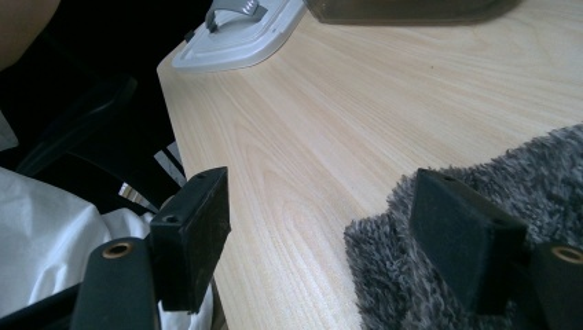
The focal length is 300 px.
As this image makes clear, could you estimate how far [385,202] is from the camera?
0.165 metres

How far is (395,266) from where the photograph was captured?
0.125 metres

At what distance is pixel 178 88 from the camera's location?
0.433m

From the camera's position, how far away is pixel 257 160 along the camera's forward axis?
244 millimetres

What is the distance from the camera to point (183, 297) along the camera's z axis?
70 mm

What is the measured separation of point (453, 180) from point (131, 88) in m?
0.442

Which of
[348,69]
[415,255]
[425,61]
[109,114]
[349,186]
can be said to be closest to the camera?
[415,255]

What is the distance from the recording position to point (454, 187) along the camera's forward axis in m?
0.079

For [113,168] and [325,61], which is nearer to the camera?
[325,61]

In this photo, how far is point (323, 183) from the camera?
0.195m

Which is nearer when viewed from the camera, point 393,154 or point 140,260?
point 140,260

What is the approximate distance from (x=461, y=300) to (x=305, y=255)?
11.0 centimetres

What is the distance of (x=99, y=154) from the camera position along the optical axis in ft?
1.517

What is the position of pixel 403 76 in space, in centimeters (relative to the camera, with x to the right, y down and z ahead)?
(8.0, -6.3, 21.2)

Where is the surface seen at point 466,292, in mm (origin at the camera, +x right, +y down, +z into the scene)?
(40, 29, 67)

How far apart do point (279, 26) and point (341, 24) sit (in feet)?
0.262

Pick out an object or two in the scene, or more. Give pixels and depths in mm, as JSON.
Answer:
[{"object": "cloth", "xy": [539, 187], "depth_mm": 104}, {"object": "lid", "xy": [234, 35], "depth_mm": 395}]

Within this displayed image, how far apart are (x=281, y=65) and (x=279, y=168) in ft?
0.454
